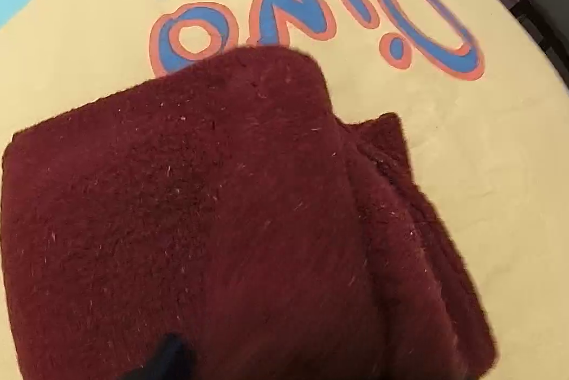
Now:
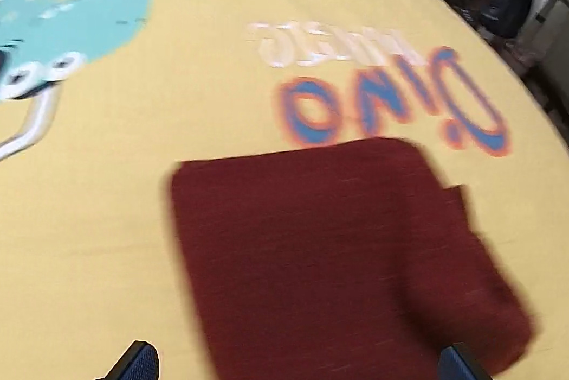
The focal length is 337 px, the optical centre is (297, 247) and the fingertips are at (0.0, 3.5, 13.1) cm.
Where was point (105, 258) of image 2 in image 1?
out of view
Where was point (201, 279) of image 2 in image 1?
[7, 276]
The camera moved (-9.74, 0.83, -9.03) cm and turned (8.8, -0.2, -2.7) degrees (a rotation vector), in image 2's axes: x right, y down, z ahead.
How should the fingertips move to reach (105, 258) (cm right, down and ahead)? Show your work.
Match in image 1: out of view, so can't triangulate
Estimated depth ≈ 26.2 cm
Right of the camera ≈ -16.9 cm
Down from the camera ≈ 0.9 cm
From the fingertips = (right, down, depth) − fingertips = (-16.9, 0.9, 26.2) − (0.0, 3.5, 13.1) = (-16.9, -2.6, 13.1) cm
Would closing now pinch that exact spot? no
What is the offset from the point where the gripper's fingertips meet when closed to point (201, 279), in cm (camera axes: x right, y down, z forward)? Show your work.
Match in image 1: (7, 276)
Lens distortion: too large to triangulate
Estimated depth ≈ 24.5 cm
Right of the camera ≈ -7.2 cm
Down from the camera ≈ 2.4 cm
From the fingertips = (right, down, depth) − fingertips = (-7.2, 2.4, 24.5) − (0.0, 3.5, 13.1) = (-7.2, -1.1, 11.4) cm
Would closing now pinch that exact spot? no
